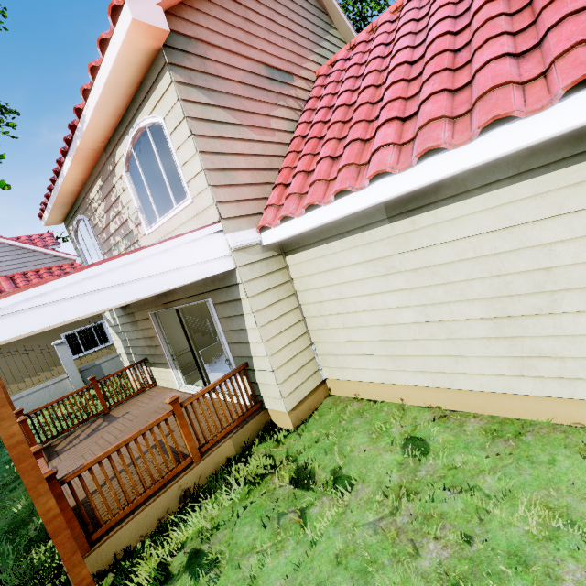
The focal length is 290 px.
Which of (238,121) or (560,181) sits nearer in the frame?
(560,181)

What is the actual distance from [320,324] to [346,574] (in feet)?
10.7

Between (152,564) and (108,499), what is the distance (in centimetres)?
144

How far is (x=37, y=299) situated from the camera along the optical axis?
2.81 metres

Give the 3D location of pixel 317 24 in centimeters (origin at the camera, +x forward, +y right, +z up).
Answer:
(716, 59, 657)

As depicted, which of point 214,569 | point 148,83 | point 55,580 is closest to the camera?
point 214,569

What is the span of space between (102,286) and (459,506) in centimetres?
428

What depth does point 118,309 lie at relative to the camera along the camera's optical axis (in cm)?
872

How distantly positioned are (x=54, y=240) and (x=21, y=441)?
23.5 meters

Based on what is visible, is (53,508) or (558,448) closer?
(53,508)

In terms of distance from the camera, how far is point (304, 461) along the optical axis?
3975mm

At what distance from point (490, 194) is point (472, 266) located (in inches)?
31.8

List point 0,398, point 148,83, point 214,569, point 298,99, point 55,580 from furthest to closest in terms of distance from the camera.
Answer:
1. point 298,99
2. point 148,83
3. point 55,580
4. point 214,569
5. point 0,398

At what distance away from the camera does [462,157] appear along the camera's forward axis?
2785mm

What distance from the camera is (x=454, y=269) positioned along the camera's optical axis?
3.57 meters

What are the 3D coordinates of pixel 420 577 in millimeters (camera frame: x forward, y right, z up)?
(2314, 1009, -2246)

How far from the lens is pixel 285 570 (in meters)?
2.76

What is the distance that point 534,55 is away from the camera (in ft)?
8.71

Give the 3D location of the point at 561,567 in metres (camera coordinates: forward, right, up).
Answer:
(2.16, 1.98, -2.03)

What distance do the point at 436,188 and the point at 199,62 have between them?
402cm

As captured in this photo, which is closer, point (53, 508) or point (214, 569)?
point (53, 508)

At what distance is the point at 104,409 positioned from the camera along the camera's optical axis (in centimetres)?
753

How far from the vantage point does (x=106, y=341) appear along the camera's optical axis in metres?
16.1
